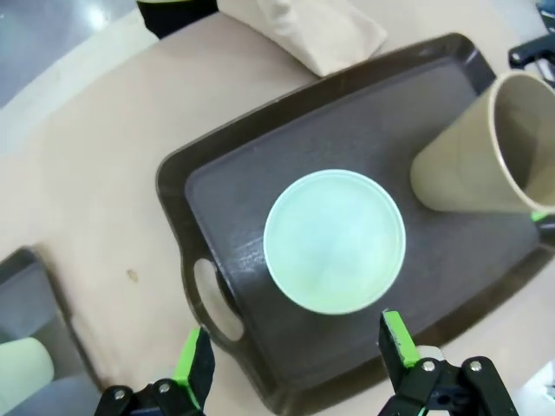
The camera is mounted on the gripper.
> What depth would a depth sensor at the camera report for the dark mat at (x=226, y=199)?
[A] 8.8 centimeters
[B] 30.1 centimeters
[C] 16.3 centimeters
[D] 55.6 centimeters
[B] 30.1 centimeters
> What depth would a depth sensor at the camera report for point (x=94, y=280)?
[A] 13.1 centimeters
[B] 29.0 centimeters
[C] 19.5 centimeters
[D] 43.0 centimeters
[B] 29.0 centimeters
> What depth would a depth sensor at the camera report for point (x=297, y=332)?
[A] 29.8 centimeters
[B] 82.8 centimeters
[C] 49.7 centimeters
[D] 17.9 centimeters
[A] 29.8 centimeters
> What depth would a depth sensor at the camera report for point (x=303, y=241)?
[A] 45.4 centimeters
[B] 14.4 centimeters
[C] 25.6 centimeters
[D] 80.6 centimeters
[C] 25.6 centimeters
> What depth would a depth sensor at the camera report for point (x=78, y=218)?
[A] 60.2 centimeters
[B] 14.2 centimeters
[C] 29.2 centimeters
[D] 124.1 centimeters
[C] 29.2 centimeters
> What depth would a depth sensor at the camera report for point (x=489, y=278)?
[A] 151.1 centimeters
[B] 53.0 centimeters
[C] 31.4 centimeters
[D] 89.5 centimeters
[C] 31.4 centimeters
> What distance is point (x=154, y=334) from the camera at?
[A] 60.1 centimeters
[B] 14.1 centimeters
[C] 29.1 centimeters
[C] 29.1 centimeters
